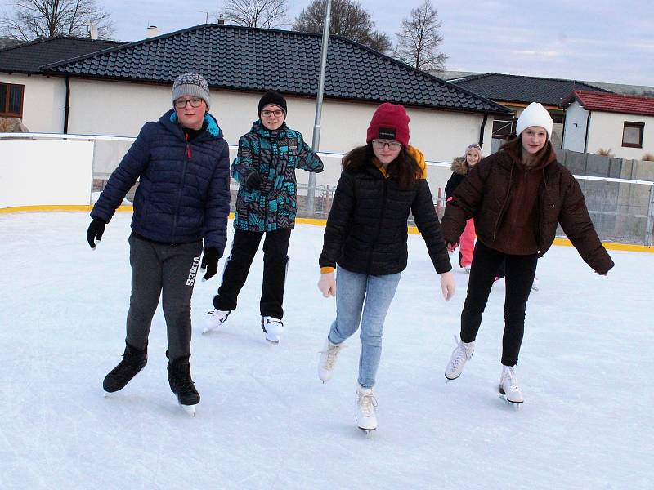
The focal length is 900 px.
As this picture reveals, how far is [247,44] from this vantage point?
911 inches

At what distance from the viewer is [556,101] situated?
158 ft

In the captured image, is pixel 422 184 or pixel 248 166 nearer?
pixel 422 184

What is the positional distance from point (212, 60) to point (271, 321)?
1787 cm

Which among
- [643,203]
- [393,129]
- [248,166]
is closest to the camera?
[393,129]

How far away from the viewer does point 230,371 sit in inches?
176

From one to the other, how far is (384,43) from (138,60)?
29.9 metres

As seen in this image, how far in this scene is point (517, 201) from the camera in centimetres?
396

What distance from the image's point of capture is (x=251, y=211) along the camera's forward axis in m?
5.03

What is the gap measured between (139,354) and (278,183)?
153 centimetres

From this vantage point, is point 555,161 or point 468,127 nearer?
point 555,161

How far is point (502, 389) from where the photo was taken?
425cm

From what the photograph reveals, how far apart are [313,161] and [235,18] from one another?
46.6m

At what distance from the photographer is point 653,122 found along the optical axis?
34312mm

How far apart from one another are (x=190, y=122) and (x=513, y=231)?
58.3 inches

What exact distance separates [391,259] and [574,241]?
100cm

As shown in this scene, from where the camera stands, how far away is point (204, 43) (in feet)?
75.1

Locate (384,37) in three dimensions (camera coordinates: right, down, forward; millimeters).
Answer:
(3170, -11442, 49719)

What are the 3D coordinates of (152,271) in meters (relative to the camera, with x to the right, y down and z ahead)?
(-0.70, 0.11, 3.64)

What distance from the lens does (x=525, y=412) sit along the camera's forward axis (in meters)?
4.16

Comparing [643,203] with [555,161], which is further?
[643,203]

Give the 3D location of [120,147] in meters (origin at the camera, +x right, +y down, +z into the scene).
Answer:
(-2.55, -1.21, 11.16)

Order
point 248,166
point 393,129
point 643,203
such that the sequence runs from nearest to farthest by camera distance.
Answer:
point 393,129
point 248,166
point 643,203
